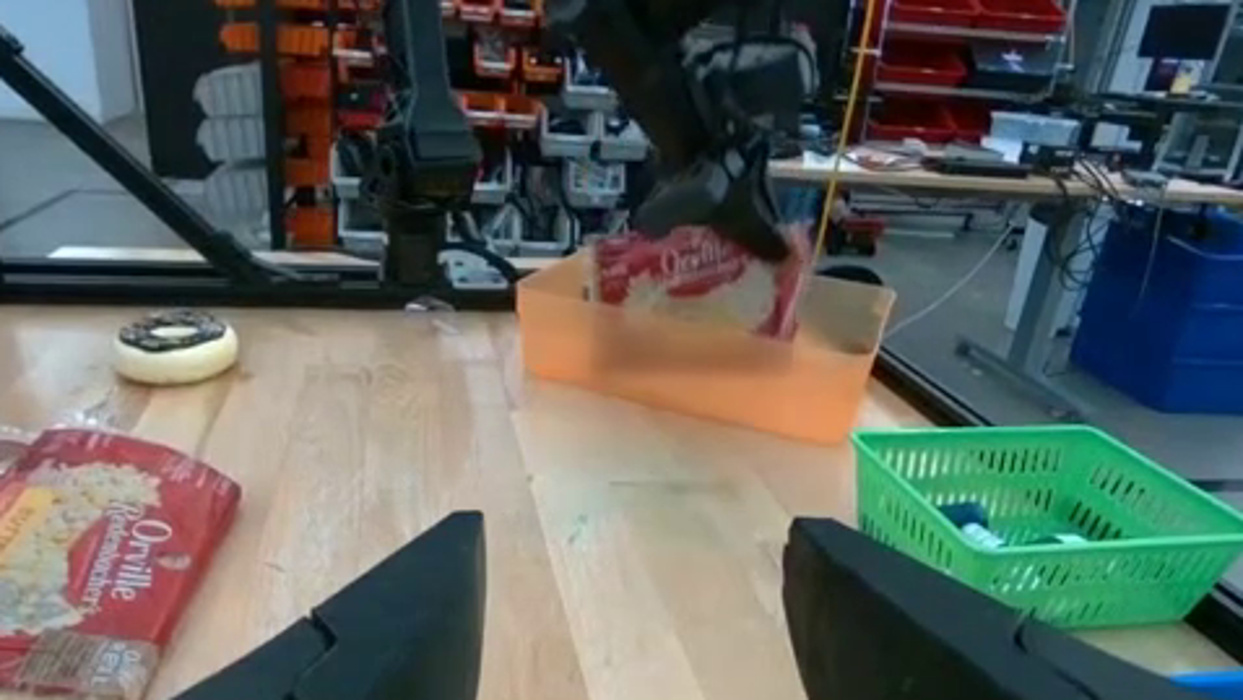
Q1. If an editor dragged the two together until they overlapped, respecting occlusion by depth, which of the red popcorn packet at [29, 615] or the donut would stay fully visible?
A1. The red popcorn packet

Q2. Suppose a cable pulls the red popcorn packet at [29, 615] and the donut toward the lens at the same speed. Does the donut arrive first?
A2. No

